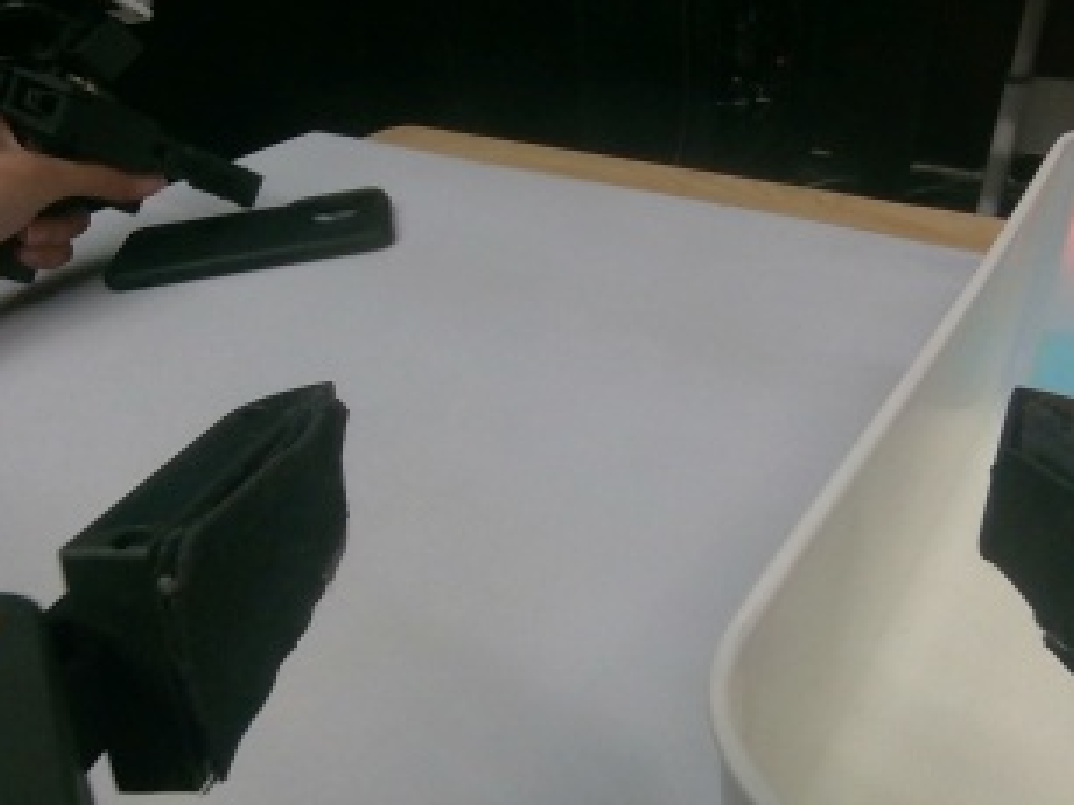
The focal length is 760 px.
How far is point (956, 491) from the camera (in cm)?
24.5
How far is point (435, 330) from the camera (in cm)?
36.9
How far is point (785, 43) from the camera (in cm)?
190.1
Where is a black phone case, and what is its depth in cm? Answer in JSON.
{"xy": [327, 225], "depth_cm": 46.3}
